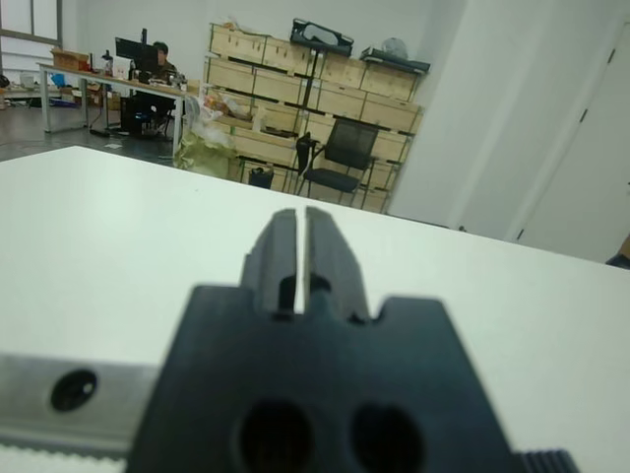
Is it the case that pixel 560,302 lies farther from the camera than pixel 312,57?
no

What's the range from the camera to pixel 529,156 in centimeters?
231 centimetres

Where along the depth axis is pixel 74,115, counting from the camera in centimeters?
337 centimetres

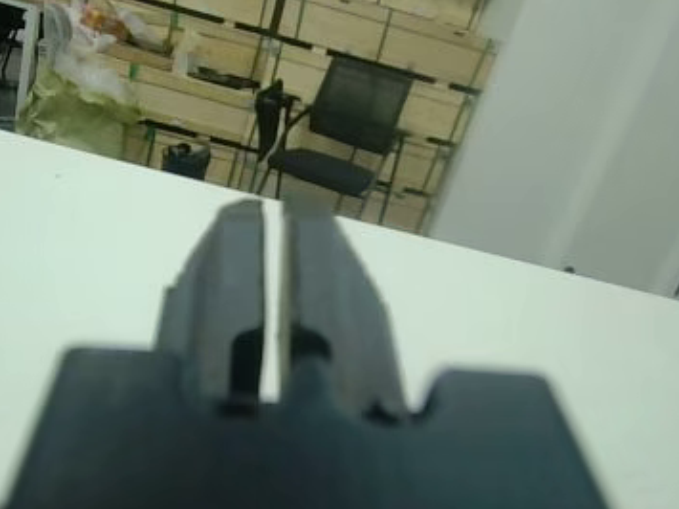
Is it the case that pixel 563,85 lies farther from the camera than pixel 106,215?
yes

What's the range from the camera to pixel 192,56 in centimeters?
256 centimetres

Where along the depth axis is pixel 414,33, counting from the camera in centimeters?
266 centimetres

